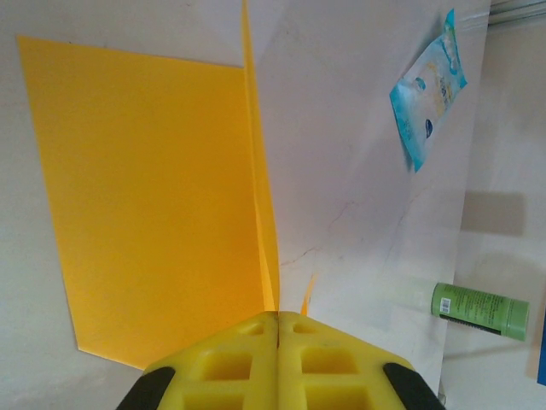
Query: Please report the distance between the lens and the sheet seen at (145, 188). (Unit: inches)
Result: 5.1 inches
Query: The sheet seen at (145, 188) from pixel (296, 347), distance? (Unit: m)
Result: 0.087 metres
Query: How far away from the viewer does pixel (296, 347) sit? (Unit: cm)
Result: 7.1 centimetres
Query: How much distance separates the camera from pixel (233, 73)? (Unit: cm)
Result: 15.7 centimetres
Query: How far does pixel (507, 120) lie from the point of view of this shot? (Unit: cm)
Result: 61.1 centimetres
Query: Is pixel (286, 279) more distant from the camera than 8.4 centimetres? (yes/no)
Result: yes
